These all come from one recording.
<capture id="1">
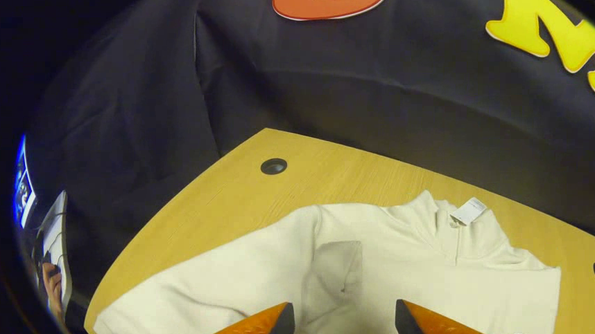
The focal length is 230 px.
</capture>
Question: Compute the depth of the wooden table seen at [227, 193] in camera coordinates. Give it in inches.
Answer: 16.4 inches

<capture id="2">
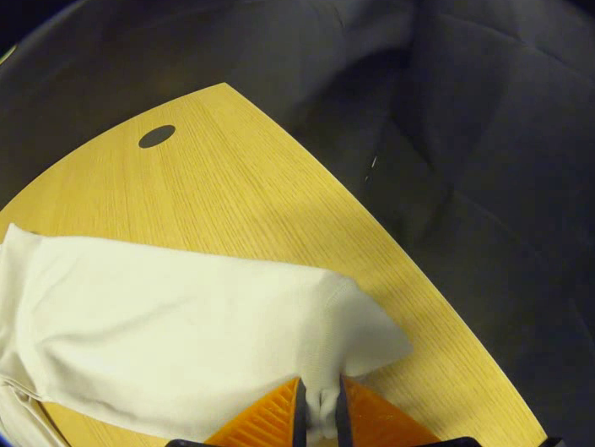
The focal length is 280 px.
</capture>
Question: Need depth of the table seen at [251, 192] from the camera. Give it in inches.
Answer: 9.2 inches

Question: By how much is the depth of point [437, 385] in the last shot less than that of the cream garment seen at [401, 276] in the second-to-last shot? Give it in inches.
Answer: 4.0 inches

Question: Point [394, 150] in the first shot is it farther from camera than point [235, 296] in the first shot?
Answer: yes

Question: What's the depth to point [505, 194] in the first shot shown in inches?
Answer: 13.0 inches

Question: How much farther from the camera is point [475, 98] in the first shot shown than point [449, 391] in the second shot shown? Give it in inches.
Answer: 6.4 inches

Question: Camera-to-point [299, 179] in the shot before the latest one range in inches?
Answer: 16.8 inches

